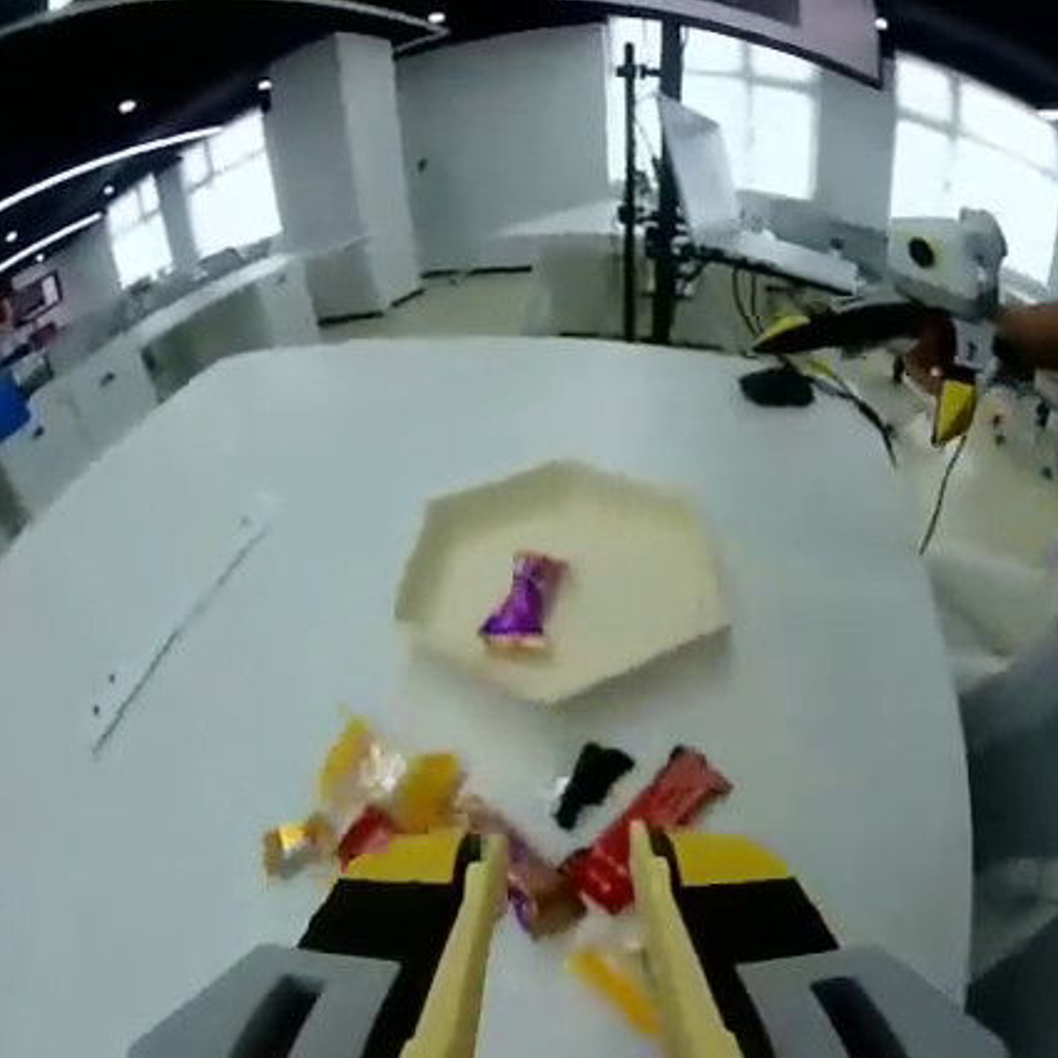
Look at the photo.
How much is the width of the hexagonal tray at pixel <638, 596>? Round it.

21 cm

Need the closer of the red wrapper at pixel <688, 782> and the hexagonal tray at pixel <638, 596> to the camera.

The red wrapper

